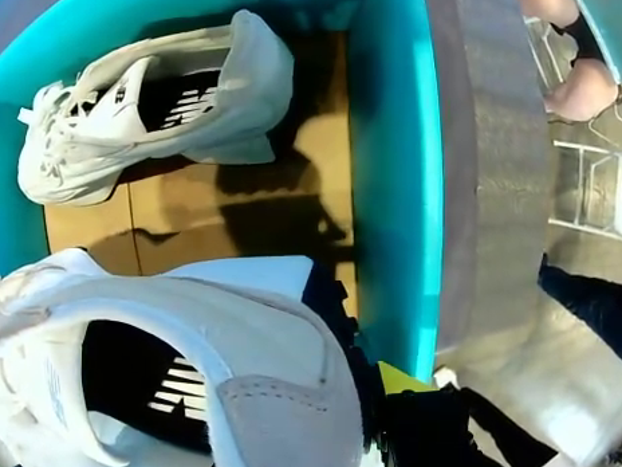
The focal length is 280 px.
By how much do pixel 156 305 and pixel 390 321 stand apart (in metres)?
0.138

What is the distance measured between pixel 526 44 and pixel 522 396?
207.3 cm

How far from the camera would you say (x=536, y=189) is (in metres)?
0.252

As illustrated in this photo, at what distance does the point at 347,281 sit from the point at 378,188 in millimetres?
109

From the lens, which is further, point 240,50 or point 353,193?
point 353,193

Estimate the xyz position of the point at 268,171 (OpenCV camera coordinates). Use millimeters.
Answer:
(-36, -52, 233)

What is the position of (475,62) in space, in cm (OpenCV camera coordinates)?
(16.4, -18.7, 22.3)

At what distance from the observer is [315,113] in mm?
226

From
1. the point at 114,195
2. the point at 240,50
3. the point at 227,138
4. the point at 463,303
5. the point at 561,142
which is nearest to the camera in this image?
the point at 240,50

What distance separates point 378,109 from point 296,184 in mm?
102

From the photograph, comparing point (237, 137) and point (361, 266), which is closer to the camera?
point (237, 137)

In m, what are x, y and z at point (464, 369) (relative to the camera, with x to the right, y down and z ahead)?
(0.775, 0.700, 1.182)

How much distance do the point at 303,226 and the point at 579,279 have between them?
1272 millimetres

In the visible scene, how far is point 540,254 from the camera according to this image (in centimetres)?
26.8

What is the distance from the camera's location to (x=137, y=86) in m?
0.122

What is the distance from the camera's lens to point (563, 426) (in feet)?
4.913

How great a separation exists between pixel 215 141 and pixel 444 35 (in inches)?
9.71

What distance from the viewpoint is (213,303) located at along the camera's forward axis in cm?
7.5

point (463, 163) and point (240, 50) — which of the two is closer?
point (240, 50)

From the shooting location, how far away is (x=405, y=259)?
0.134m

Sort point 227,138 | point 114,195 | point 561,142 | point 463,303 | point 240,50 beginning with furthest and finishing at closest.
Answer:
point 561,142 > point 463,303 > point 114,195 > point 227,138 > point 240,50

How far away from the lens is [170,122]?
175 mm

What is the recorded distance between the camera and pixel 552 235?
110.0 centimetres
